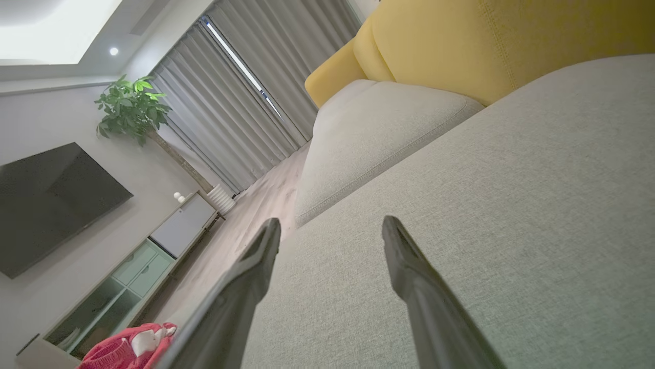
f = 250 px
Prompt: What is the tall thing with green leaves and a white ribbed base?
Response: A potted plant

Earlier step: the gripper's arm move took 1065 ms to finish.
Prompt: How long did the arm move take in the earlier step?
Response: The arm move took 1065 ms.

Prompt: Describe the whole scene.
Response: The view is a tilted look across a living room from a sofa with light grey cushions and a yellow back. Beyond it are a wood-look floor, long grey curtains, a leafy plant, a TV and a low cabinet. Two gripper fingers reach in from the bottom, and some red or pink fabric is at the lower left.

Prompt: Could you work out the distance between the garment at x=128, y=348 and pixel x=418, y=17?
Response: 97.8 cm

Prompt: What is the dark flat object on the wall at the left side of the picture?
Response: A wall-mounted television

